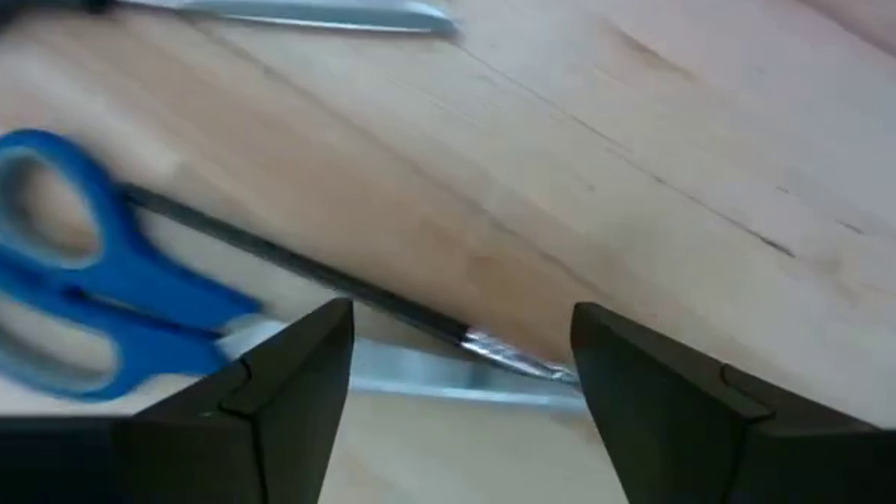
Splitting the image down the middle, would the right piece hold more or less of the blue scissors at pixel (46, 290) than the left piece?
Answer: less
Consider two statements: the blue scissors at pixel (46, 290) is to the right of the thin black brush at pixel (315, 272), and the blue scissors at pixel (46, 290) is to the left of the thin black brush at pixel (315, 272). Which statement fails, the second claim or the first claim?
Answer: the first claim
